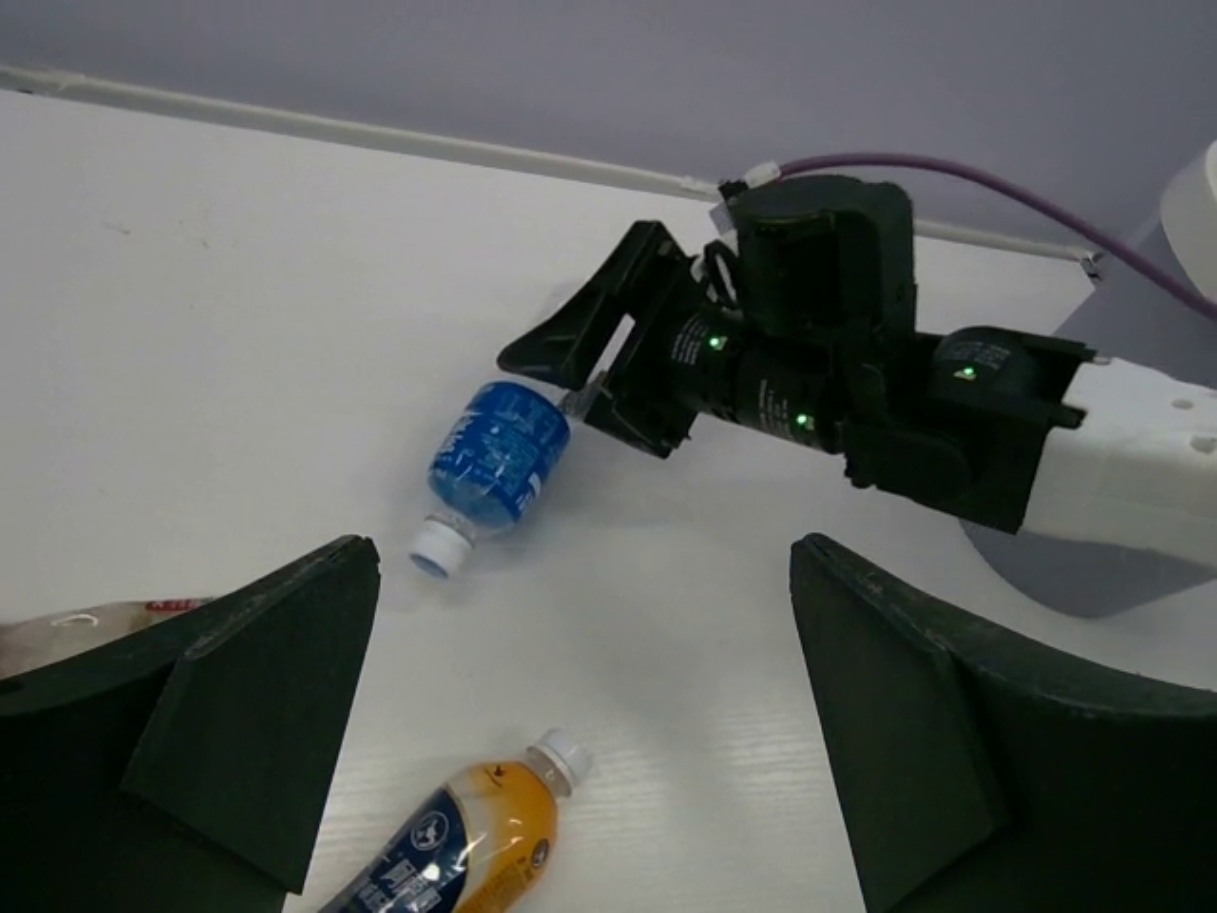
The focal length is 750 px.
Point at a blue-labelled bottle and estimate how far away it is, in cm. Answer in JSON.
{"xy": [501, 451], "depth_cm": 40.5}
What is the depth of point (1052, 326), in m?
0.782
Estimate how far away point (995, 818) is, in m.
0.072
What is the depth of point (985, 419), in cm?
27.9
